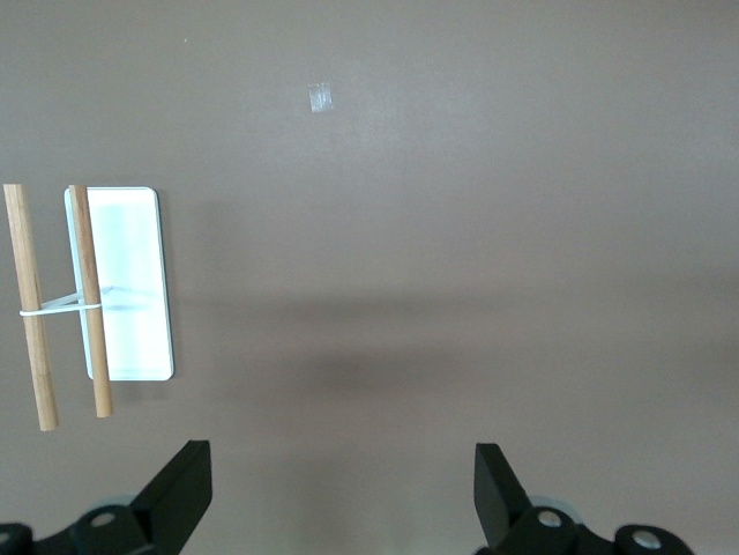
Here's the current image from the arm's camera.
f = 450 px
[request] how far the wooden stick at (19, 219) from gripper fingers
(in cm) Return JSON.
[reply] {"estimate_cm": 41.4}
